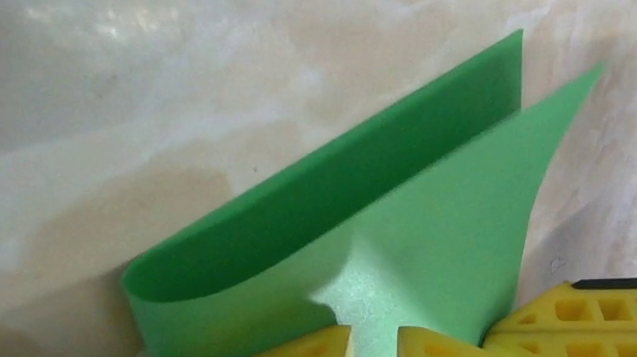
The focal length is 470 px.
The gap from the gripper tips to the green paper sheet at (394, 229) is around 24 millimeters.
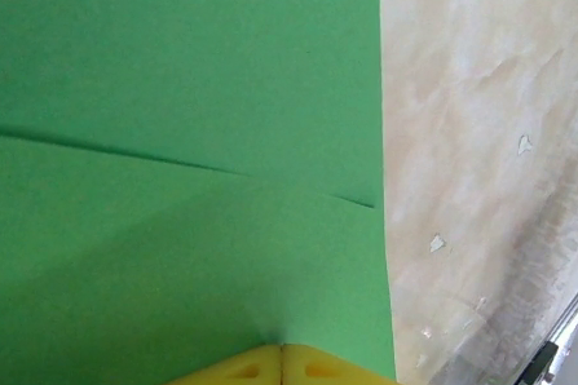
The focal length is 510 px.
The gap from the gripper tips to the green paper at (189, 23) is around 65 millimeters.
